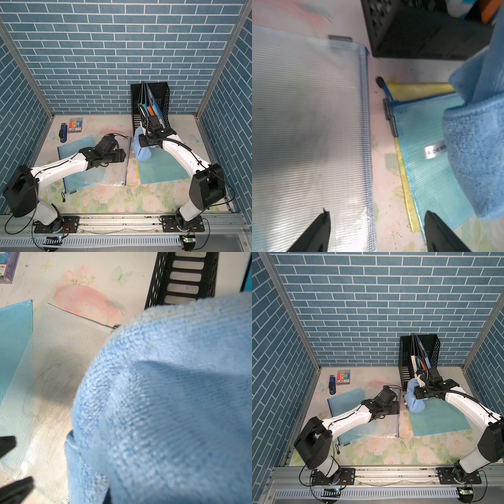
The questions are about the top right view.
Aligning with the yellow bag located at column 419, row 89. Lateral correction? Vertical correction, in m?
0.080 meters right, 0.038 meters up.

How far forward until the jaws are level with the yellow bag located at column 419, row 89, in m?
Around 0.209 meters.

